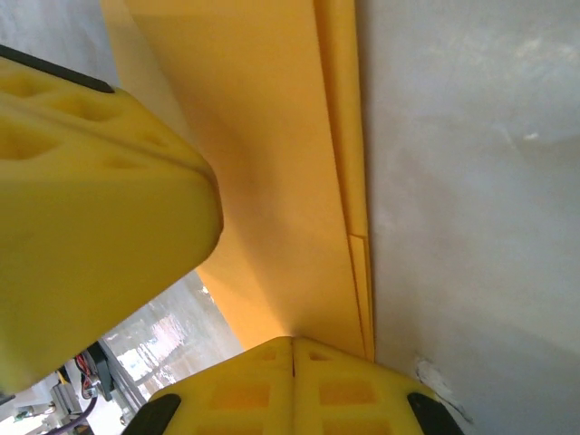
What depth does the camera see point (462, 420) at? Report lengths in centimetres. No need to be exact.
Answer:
6cm
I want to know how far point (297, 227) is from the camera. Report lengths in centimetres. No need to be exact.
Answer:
7cm
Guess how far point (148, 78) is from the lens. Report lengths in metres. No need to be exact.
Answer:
0.10m
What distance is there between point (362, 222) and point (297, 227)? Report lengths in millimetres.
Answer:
15mm
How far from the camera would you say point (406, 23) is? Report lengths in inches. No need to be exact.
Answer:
2in
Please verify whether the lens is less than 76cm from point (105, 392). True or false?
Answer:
true
